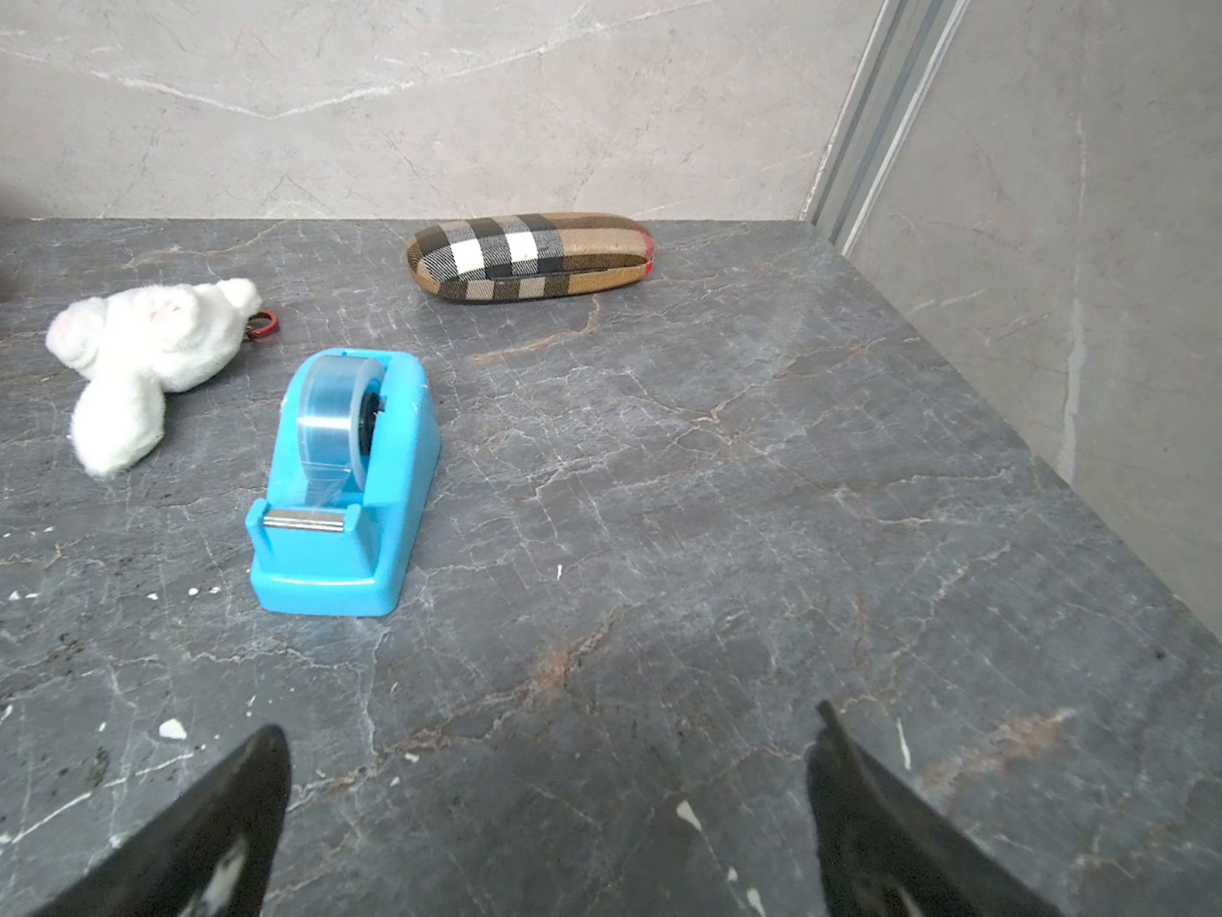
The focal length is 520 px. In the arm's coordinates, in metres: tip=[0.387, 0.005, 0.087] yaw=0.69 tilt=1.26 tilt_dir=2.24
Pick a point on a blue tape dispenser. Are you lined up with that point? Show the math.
Blue tape dispenser: at (343, 486)
Going straight down, the gripper lands at: (548, 847)
Offset right in the image ~ -0.078 m
Offset up in the image ~ 0.092 m
Image right, in the arm's axes = (cos(yaw), sin(yaw)) = (cos(0.69), sin(0.69)) = (0.771, 0.637)
Image up, in the arm's axes = (-sin(yaw), cos(yaw)) = (-0.637, 0.771)
Move = offset right * image right + offset up * image up = -0.078 * (0.771, 0.637) + 0.092 * (-0.637, 0.771) = (-0.119, 0.021) m
New position = tip + move = (0.387, 0.005) + (-0.119, 0.021) = (0.268, 0.026) m
Distance to move = sqrt((-0.119)**2 + 0.021**2) = 0.121 m
Lined up (within 0.02 m)? 0.121 >= 0.02, so no
